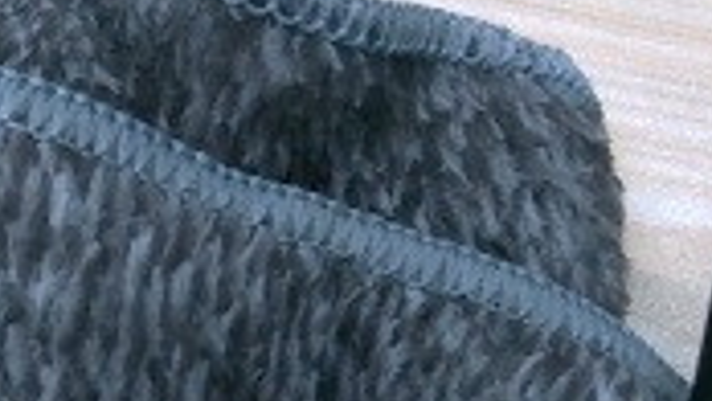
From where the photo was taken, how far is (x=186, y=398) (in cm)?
6.3

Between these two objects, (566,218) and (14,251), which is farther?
(566,218)

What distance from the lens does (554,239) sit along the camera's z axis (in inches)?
3.48

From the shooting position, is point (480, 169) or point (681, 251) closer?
point (480, 169)

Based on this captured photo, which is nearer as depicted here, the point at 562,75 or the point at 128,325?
the point at 128,325

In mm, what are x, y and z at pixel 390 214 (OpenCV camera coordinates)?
(3, 1, 85)

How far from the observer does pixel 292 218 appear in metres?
0.077

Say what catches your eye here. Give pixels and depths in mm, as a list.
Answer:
- cloth (145, 149): 68 mm

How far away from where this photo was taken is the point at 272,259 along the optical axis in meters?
0.073

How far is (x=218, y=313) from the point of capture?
67 millimetres

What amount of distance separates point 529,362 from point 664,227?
0.047 m

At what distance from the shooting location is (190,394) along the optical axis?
6.3 centimetres

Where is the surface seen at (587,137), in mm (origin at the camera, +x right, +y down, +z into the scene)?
(22, -6, 94)

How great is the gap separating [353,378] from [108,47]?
34 millimetres

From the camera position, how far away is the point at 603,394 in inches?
3.20

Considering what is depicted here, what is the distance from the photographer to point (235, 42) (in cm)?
7.6

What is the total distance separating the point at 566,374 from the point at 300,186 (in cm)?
2.8
